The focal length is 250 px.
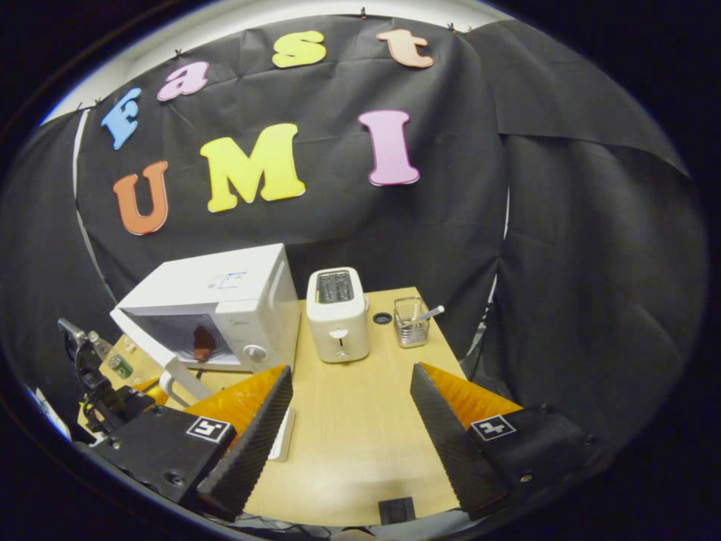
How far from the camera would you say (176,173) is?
637 mm

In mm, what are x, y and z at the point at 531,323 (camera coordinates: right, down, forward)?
(712, 238, 797)

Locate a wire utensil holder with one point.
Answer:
(411, 321)

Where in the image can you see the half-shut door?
[148, 341]

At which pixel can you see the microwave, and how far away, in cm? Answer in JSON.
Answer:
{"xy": [234, 289], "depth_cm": 41.9}

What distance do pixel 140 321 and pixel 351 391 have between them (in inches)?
21.94

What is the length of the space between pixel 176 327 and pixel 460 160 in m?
1.153

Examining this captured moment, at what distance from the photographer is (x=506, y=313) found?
973 mm

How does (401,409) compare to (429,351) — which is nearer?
(401,409)

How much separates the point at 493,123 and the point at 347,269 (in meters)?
0.849

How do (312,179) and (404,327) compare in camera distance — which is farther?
(312,179)

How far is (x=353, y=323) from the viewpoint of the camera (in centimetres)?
49.8

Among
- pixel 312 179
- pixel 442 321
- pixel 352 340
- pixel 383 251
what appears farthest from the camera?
pixel 442 321

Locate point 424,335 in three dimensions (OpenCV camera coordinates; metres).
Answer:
(0.164, 0.184, 0.577)

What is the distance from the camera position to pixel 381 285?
951 millimetres

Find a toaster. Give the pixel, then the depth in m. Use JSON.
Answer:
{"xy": [336, 315], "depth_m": 0.489}

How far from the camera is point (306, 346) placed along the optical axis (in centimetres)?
60.6

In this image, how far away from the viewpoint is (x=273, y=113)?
2.062 ft

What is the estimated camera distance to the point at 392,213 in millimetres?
826

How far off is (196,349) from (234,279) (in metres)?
0.271

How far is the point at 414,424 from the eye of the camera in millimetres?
371
